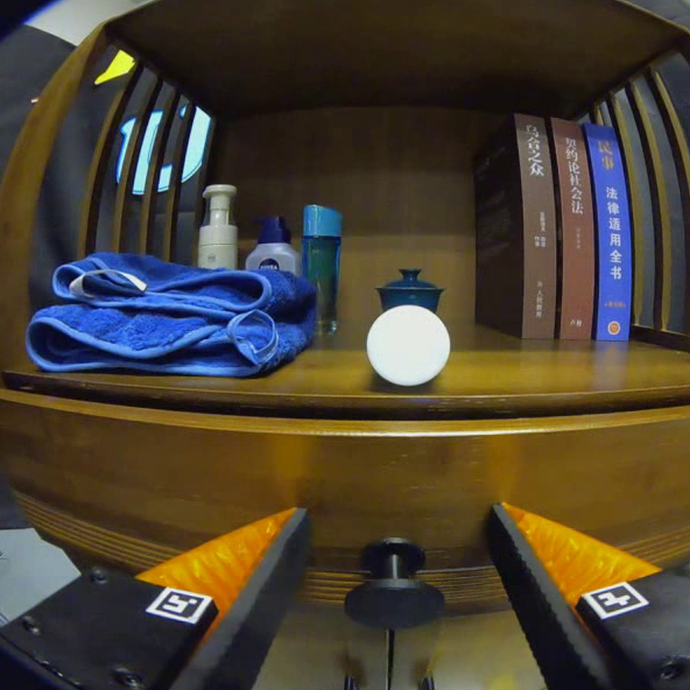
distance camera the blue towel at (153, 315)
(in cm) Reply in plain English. The blue towel at (153, 315) sits 17.8 cm from the camera.
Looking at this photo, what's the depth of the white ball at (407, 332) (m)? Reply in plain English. The distance between the lens and the white ball at (407, 332) is 0.159 m.
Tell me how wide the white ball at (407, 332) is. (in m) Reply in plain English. The real-world width of the white ball at (407, 332) is close to 0.035 m.
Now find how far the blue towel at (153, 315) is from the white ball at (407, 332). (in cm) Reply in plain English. The distance from the white ball at (407, 332) to the blue towel at (153, 315) is 14.0 cm.
